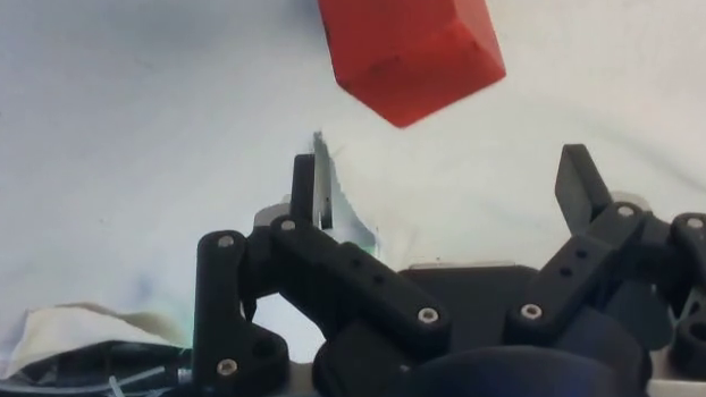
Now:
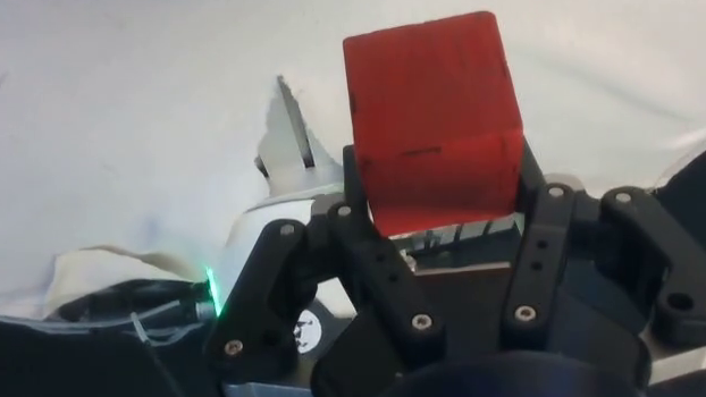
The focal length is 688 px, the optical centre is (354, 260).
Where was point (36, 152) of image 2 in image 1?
[22, 203]
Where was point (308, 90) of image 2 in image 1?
[345, 149]
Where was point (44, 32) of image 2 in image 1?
[51, 68]
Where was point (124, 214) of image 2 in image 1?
[113, 272]
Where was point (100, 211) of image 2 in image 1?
[86, 267]
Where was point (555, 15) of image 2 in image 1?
[628, 84]
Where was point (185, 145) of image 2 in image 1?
[195, 202]
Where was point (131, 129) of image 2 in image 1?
[136, 182]
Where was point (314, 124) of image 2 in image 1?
[347, 187]
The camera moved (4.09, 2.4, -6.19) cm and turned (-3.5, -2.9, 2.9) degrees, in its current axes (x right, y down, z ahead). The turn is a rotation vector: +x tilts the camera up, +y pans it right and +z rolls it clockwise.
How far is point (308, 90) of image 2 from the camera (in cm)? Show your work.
In image 1: (345, 149)
Lens distortion: small
Corrected for the turn = (345, 149) rotated by (3.5, 2.9, -2.9) degrees = (373, 105)
Shift in x = 373 − 308 = 65 px
Pixels from centre = 373 − 354 = 19 px
Depth = (focal length × move right − pixels from centre × move ahead) ÷ shift = (688 × 4.09 − 19 × (-6.19)) ÷ 65 = (2813.92 − (-117.61)) ÷ 65 = 2931.53 ÷ 65 = 45.1 cm
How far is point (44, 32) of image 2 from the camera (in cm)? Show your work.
In image 1: (51, 68)
Lens distortion: small
Corrected for the turn = (51, 68) rotated by (3.5, 2.9, -2.9) degrees = (76, 41)
Shift in x = 76 − 44 = 32 px
Pixels from centre = 76 − 354 = -278 px
Depth = (focal length × move right − pixels from centre × move ahead) ÷ shift = (688 × 4.09 − (-278) × (-6.19)) ÷ 32 = (2813.92 − 1720.82) ÷ 32 = 1093.1 ÷ 32 = 34.2 cm
